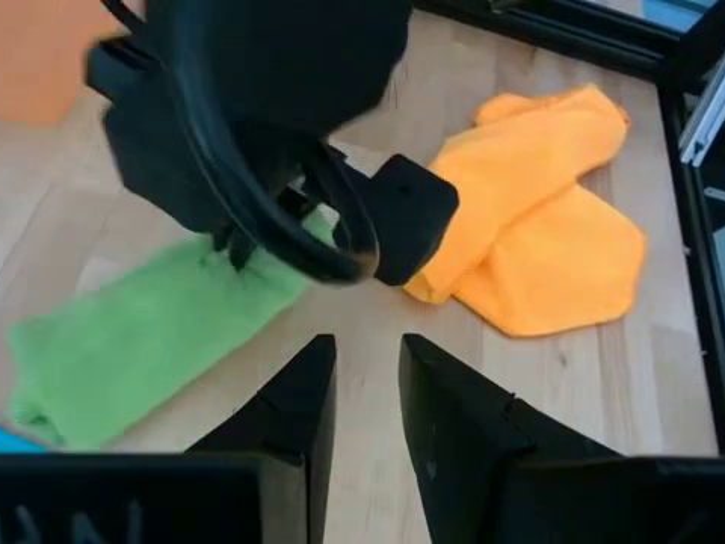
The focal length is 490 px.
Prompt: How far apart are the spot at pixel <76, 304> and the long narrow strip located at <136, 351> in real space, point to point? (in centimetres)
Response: 5.2 centimetres

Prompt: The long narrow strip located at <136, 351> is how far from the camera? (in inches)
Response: 11.1 inches

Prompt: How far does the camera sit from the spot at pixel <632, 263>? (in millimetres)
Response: 393 millimetres

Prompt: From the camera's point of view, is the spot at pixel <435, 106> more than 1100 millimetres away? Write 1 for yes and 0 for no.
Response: 0

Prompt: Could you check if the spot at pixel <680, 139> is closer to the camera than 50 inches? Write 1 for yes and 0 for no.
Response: 1

